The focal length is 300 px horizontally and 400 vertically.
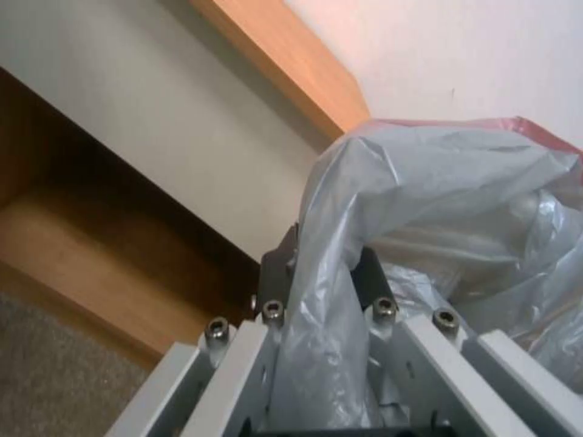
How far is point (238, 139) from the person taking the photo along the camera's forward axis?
29.8cm

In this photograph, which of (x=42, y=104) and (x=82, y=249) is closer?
(x=42, y=104)

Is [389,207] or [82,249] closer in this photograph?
[389,207]

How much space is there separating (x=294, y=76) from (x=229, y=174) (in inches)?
4.08

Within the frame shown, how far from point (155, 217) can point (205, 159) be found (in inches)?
12.98

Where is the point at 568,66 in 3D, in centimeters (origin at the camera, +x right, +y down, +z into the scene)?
(52.8, -22.2, 56.0)

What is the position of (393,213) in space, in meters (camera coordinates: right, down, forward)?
(0.045, -0.002, 0.131)

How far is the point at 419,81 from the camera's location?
1.909 ft

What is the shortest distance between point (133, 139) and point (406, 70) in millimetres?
497

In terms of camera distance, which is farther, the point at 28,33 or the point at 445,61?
the point at 445,61

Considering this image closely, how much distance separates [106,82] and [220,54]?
11.4 centimetres

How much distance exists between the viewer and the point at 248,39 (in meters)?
0.24

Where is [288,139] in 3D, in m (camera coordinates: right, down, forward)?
(-0.003, -0.061, 0.296)

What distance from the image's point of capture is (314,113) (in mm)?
264

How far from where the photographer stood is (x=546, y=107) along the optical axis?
592mm

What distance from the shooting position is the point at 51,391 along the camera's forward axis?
39.8 centimetres

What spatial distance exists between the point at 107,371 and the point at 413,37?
0.67 meters

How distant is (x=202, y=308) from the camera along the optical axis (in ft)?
1.78

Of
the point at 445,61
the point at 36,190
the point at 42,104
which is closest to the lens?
the point at 42,104

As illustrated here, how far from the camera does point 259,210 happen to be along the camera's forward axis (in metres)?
0.33

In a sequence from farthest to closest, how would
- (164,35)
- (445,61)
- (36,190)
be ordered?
(445,61)
(36,190)
(164,35)

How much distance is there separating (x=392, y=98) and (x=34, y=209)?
637mm

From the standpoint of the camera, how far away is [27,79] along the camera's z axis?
0.28 metres
